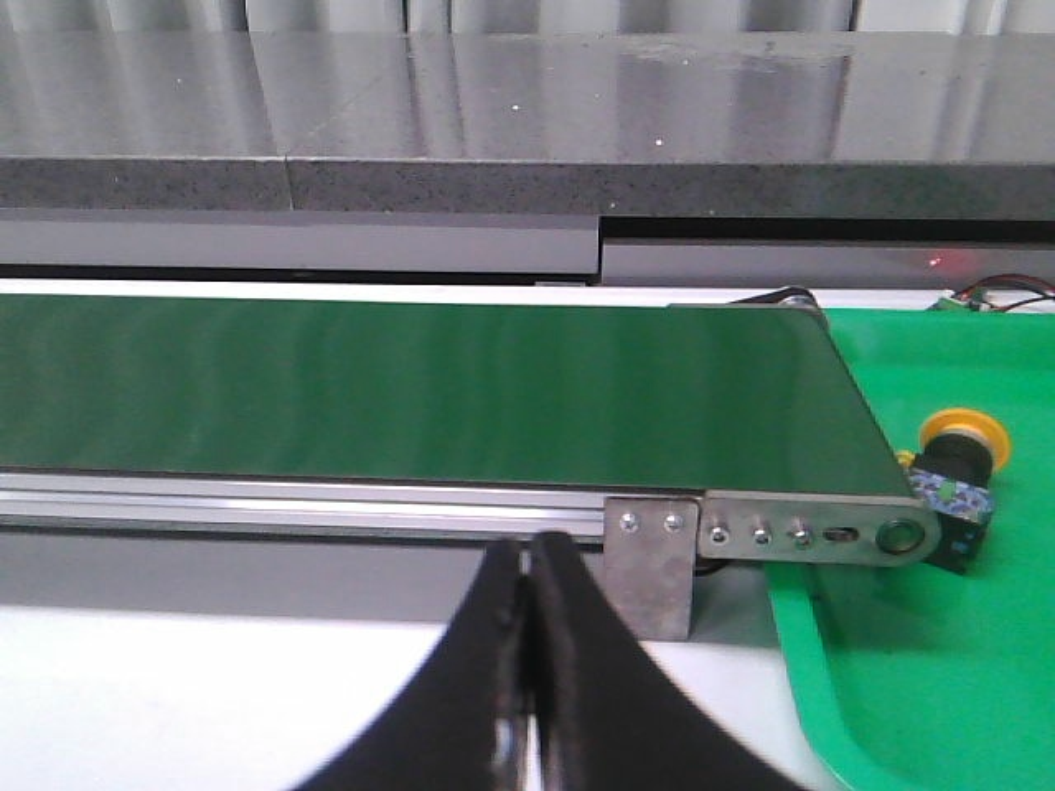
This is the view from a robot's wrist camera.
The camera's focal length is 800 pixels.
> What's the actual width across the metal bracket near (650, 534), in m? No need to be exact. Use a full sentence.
In reality, the metal bracket near (650, 534) is 0.03 meters wide.
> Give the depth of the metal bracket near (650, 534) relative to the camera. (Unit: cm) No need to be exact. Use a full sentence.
The estimated depth of the metal bracket near (650, 534) from the camera is 29 centimeters.
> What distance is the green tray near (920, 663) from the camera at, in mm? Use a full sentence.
From the lens, the green tray near (920, 663) is about 304 millimeters away.
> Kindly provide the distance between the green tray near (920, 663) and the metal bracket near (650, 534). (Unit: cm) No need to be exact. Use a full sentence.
A straight line from the green tray near (920, 663) to the metal bracket near (650, 534) would be 11 centimeters long.
